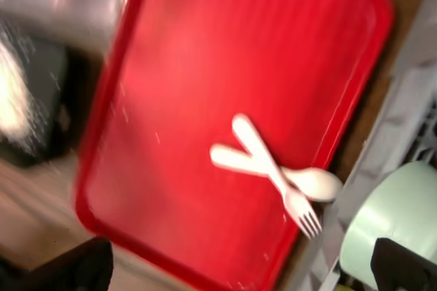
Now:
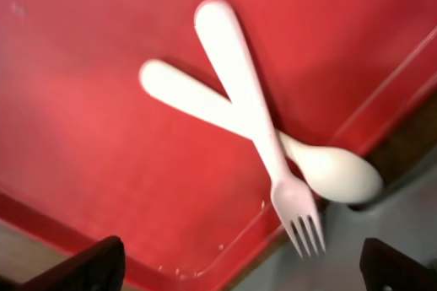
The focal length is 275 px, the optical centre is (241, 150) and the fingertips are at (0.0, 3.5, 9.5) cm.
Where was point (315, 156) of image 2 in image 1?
[302, 175]
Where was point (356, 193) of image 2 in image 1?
[329, 191]
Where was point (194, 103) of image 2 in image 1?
[236, 160]
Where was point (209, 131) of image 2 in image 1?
[246, 177]
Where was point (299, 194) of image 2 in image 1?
[299, 199]
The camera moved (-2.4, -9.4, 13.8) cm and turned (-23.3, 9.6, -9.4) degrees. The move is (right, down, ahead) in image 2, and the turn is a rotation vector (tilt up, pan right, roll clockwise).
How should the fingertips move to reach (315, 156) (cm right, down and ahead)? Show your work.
Same point in image 1: (302, 175)
Lens distortion: small
Without the rotation = (302, 175) rotated by (23.3, -9.6, 9.4) degrees = (261, 67)
Parallax in y = 67 - 156 = -89 px
Pixels from centre = 67 - 150 = -83 px
Depth = (focal length * move down - pixels from centre * move ahead) / parallax = (275 * (-9.4) - (-83) * 13.8) / (-89) = (-2585 - (-1145.4)) / (-89) = -1439.6 / (-89) = 16.2 cm
Right of the camera = (x - centre x) * depth / focal length = (315 - 241) * 16.2 / 275 = 4.4 cm
Down from the camera = (y - centre y) * depth / focal length = (156 - 150) * 16.2 / 275 = 0.4 cm
From the fingertips = (right, down, depth) - fingertips = (4.4, 0.4, 16.2) - (0.0, 3.5, 9.5) = (4.4, -3.1, 6.7) cm
Between the fingers? no
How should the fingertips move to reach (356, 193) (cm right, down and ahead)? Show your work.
Same point in image 1: (329, 191)
Lens distortion: small
Without the rotation = (329, 191) rotated by (23.3, -9.6, 9.4) degrees = (282, 88)
Parallax in y = 88 - 193 = -105 px
Pixels from centre = 88 - 150 = -62 px
Depth = (focal length * move down - pixels from centre * move ahead) / parallax = (275 * (-9.4) - (-62) * 13.8) / (-105) = (-2585 - (-855.6)) / (-105) = -1729.4 / (-105) = 16.5 cm
Right of the camera = (x - centre x) * depth / focal length = (356 - 241) * 16.5 / 275 = 6.9 cm
Down from the camera = (y - centre y) * depth / focal length = (193 - 150) * 16.5 / 275 = 2.6 cm
From the fingertips = (right, down, depth) - fingertips = (6.9, 2.6, 16.5) - (0.0, 3.5, 9.5) = (6.9, -0.9, 7.0) cm
Between the fingers? no
